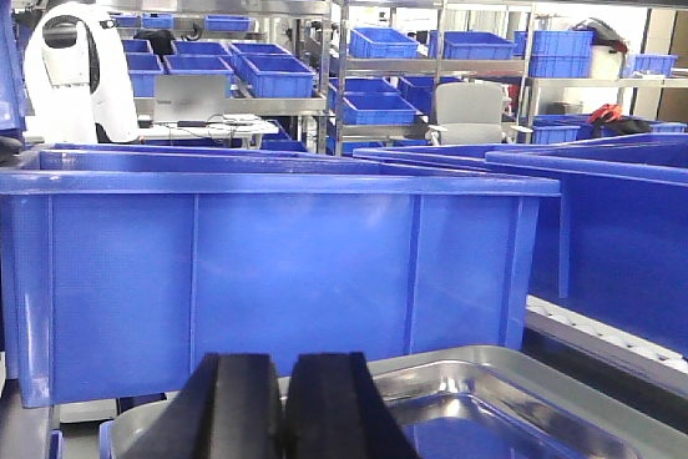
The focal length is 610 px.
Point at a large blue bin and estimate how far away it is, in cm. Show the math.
Location: (266, 277)
Edge pixels: (3, 283), (536, 220)
Apparent size = √((536 - 3)² + (283 - 220)²) = 537 px
Actual size ≈ 46.4 cm
Depth = focal length · actual size / apparent size = 610 · 46.4 / 537 = 52.7 cm
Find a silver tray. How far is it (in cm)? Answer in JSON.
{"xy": [515, 444], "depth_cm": 43.7}
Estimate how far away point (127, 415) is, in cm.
44.3
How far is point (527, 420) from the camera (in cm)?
45.6
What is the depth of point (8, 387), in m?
0.457
